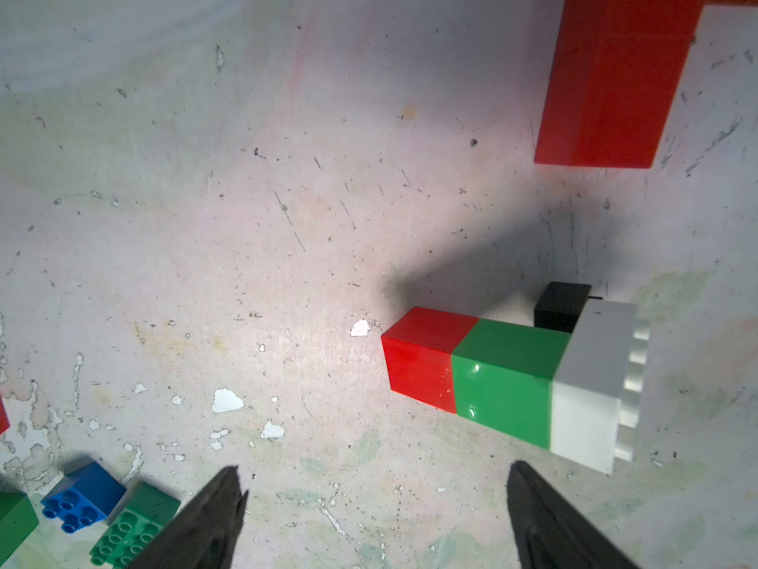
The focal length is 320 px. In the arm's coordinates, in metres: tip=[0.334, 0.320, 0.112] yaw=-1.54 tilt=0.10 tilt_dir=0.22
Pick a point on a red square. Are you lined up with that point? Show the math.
Red square: pixel (420, 340)
Spot straight below the gripper: (372, 323)
Offset right in the image ≈ 0.021 m
Offset up in the image ≈ 0.014 m, ignoring height (the point only appears below the landing spot because of the viewpoint)
Image right, in the arm's axes = (cos(yaw), sin(yaw)) = (cos(-1.54), sin(-1.54)) = (0.031, -1.000)
Image up, in the arm's axes = (-sin(yaw), cos(yaw)) = (1.000, 0.031)
Move = offset right × image right + offset up × image up = 0.021 × (0.031, -1.000) + 0.014 × (1.000, 0.031) = (0.015, -0.021) m
New position = tip + move = (0.334, 0.320) + (0.015, -0.021) = (0.349, 0.299) m
Length of the move = √(0.015² + (-0.021)²) = 0.026 m
Lined up (within 0.02 m)? 0.026 ≥ 0.02, so no
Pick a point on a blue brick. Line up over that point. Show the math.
Blue brick: pixel (85, 494)
Spot straight below the gripper: (372, 323)
Offset right in the image ≈ -0.194 m
Offset up in the image ≈ -0.114 m
Image right, in the arm's axes = (cos(yaw), sin(yaw)) = (cos(-1.54), sin(-1.54)) = (0.031, -1.000)
Image up, in the arm's axes = (-sin(yaw), cos(yaw)) = (1.000, 0.031)
Move = offset right × image right + offset up × image up = -0.194 × (0.031, -1.000) + (-0.114) × (1.000, 0.031) = (-0.120, 0.190) m
New position = tip + move = (0.334, 0.320) + (-0.120, 0.190) = (0.214, 0.510) m
Length of the move = √((-0.120)² + 0.190²) = 0.225 m
Lined up before the move (within 0.02 m)? 0.225 ≥ 0.02, so no
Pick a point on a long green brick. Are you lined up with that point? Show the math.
Long green brick: pixel (149, 512)
Spot straight below the gripper: (372, 323)
Offset right in the image ≈ -0.157 m
Offset up in the image ≈ -0.134 m
Image right, in the arm's axes = (cos(yaw), sin(yaw)) = (cos(-1.54), sin(-1.54)) = (0.031, -1.000)
Image up, in the arm's axes = (-sin(yaw), cos(yaw)) = (1.000, 0.031)
Move = offset right × image right + offset up × image up = -0.157 × (0.031, -1.000) + (-0.134) × (1.000, 0.031) = (-0.139, 0.153) m
New position = tip + move = (0.334, 0.320) + (-0.139, 0.153) = (0.195, 0.473) m
Length of the move = √((-0.139)² + 0.153²) = 0.207 m
Lined up (within 0.02 m)? 0.207 ≥ 0.02, so no
